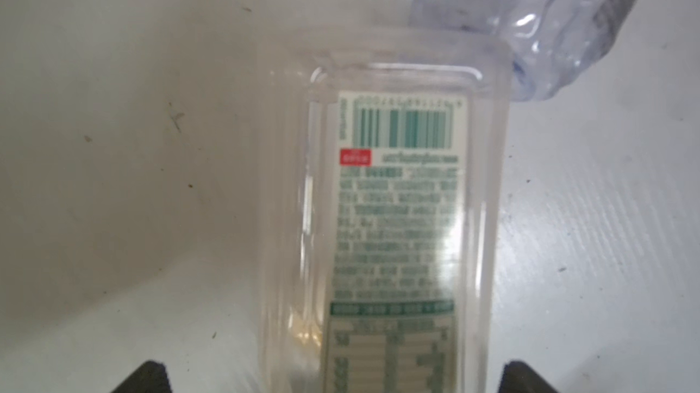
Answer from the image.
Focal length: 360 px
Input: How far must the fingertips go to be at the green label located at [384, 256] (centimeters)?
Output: 4.3
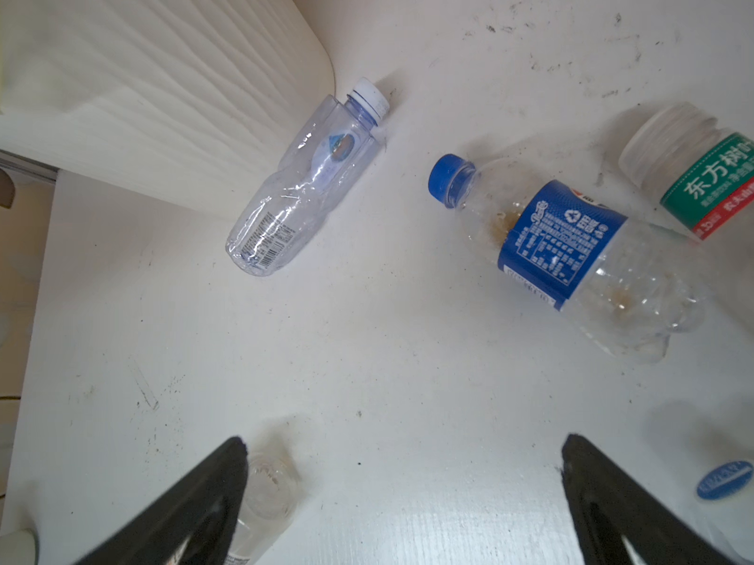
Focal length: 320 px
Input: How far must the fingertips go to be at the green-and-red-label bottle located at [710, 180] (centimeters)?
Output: 17.9
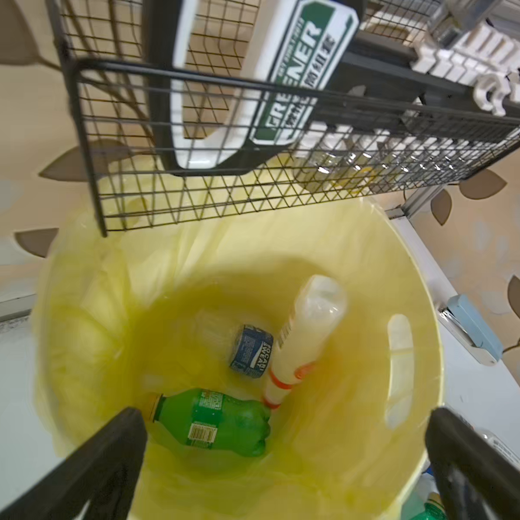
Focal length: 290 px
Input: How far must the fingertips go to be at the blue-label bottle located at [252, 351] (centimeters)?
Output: 28.8
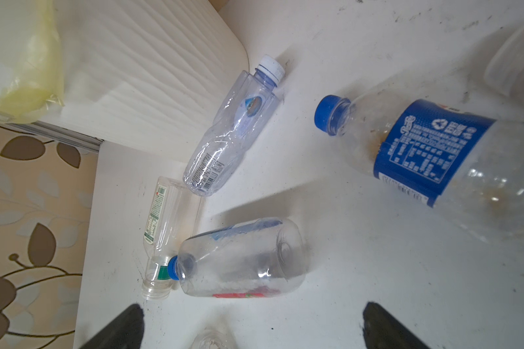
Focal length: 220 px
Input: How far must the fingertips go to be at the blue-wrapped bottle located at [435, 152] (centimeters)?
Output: 13.1
